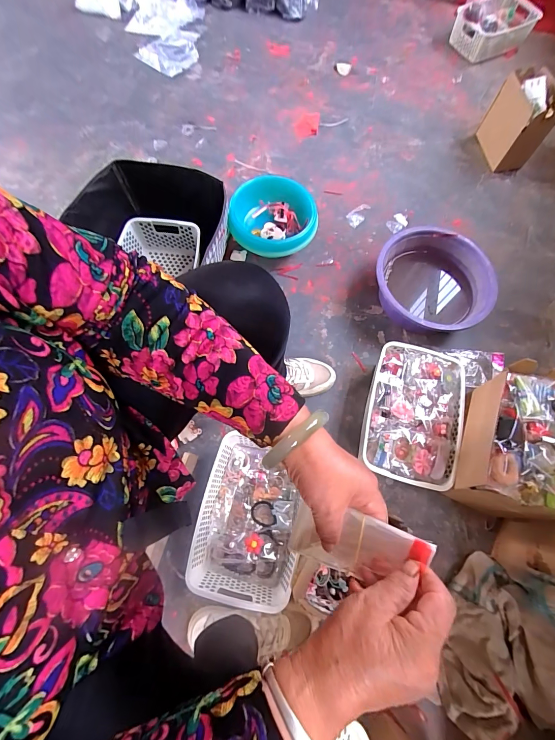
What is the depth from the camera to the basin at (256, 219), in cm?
91.4
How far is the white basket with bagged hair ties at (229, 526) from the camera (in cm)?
67.2
